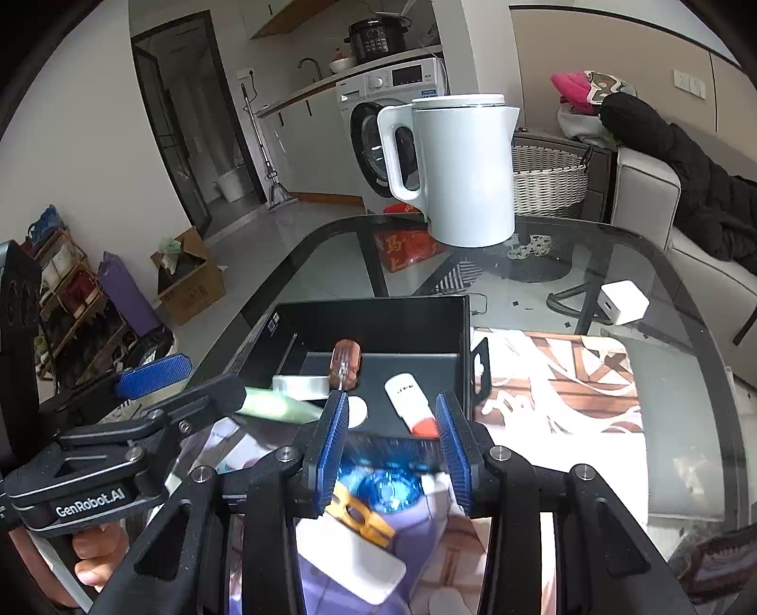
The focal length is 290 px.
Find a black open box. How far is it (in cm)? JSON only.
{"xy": [379, 326], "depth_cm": 25.7}
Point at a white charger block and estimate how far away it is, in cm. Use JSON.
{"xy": [624, 302], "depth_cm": 24.6}
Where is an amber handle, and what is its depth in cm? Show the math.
Position in the image: (345, 364)
Endpoints: (330, 362), (360, 367)
Span in the image = sqrt((360 - 330)^2 + (367 - 362)^2) = 30 px
True span: about 2.7 cm
Depth = focal length * true span / span in the image = 290 * 2.7 / 30 = 26.1 cm
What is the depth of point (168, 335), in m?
0.669
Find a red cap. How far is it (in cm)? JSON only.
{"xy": [426, 428], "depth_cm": 20.5}
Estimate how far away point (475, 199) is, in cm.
35.8
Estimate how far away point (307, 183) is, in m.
1.960
